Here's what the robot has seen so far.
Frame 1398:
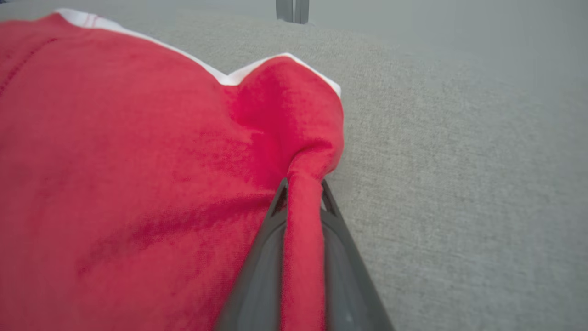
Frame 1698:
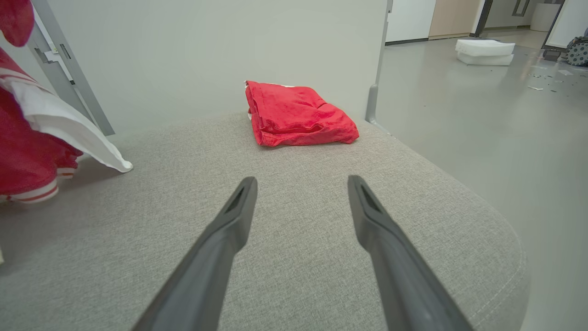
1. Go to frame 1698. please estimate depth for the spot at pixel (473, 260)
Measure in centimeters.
The estimated depth of the spot at pixel (473, 260) from the camera is 19.4cm.
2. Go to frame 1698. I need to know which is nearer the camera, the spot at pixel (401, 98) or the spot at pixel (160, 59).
Checking the spot at pixel (401, 98) against the spot at pixel (160, 59), the one with less depth is the spot at pixel (160, 59).
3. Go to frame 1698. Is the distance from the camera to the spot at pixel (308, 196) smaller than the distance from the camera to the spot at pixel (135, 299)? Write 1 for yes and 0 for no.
0
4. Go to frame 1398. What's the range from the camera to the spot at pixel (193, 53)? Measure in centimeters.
The spot at pixel (193, 53) is at a depth of 19.0cm.
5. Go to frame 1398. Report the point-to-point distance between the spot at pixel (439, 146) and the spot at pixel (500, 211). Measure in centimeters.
The real-world distance between the spot at pixel (439, 146) and the spot at pixel (500, 211) is approximately 4.7cm.
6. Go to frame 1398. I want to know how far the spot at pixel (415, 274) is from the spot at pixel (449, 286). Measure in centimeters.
Measured point to point, the spot at pixel (415, 274) and the spot at pixel (449, 286) are 1.5cm apart.
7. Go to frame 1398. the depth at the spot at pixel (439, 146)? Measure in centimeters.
The range from the camera to the spot at pixel (439, 146) is 14.0cm.
